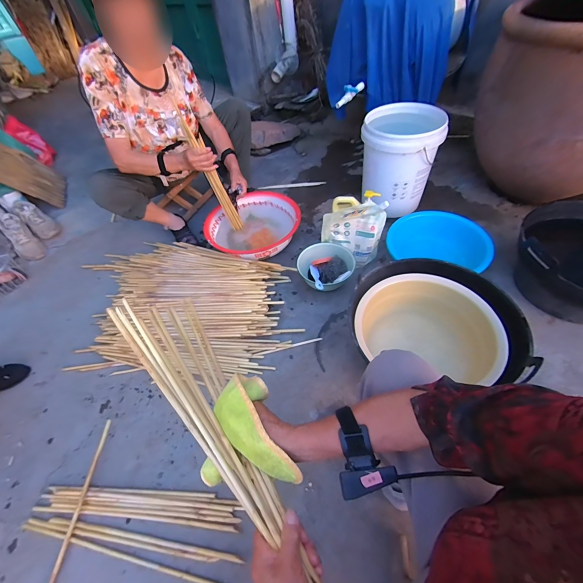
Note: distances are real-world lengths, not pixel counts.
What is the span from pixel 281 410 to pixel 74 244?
1.205m

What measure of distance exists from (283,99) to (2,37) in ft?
4.827

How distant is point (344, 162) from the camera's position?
145.5 centimetres

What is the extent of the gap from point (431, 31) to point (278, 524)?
1.497m

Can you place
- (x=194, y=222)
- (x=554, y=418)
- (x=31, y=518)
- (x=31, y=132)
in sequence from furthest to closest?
(x=31, y=132), (x=194, y=222), (x=31, y=518), (x=554, y=418)

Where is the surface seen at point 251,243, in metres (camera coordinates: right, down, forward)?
(-0.158, -0.190, 1.135)

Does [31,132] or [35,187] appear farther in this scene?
[31,132]

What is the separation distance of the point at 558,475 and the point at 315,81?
2.051 metres

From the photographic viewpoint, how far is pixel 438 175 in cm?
132.9

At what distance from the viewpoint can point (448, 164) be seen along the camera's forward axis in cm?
126.8

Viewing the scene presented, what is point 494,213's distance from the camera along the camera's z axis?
1.095 meters

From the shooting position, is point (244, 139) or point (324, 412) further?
point (244, 139)

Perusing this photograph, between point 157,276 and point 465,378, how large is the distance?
1.035 metres

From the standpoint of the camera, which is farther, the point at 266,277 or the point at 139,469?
the point at 266,277

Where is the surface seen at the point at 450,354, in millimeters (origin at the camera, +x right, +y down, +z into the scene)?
(415, 164, 746)

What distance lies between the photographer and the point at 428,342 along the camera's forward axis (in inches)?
30.90

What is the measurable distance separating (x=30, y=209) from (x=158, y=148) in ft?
2.351

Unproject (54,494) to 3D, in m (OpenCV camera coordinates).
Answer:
(-0.585, 0.501, 0.705)

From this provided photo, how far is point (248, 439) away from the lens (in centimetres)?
38.1

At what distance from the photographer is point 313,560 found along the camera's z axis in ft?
1.067

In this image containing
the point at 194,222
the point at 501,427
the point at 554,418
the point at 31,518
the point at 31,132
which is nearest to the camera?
the point at 554,418

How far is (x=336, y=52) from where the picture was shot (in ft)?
4.102

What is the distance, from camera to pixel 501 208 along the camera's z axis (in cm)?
109.8
